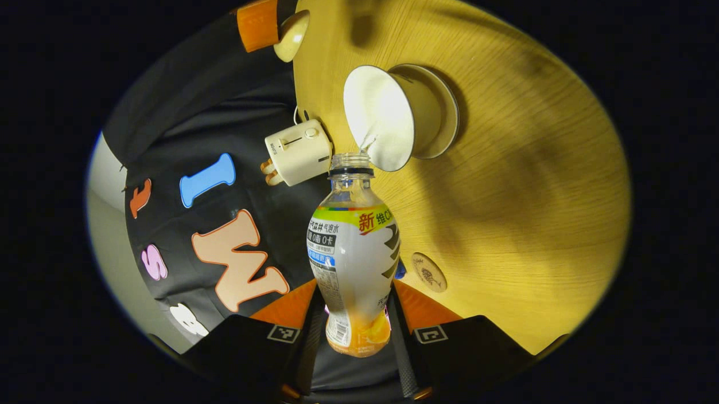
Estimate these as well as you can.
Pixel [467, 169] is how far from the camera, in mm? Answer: Looks like 150 millimeters.
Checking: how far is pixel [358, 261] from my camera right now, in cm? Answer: Maybe 8.8 centimeters.
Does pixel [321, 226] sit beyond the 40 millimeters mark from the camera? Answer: Yep
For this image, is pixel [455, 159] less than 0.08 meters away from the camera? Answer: Nope
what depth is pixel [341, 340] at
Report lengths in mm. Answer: About 105 millimeters.
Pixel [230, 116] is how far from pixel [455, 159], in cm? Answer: approx 75.9 centimeters
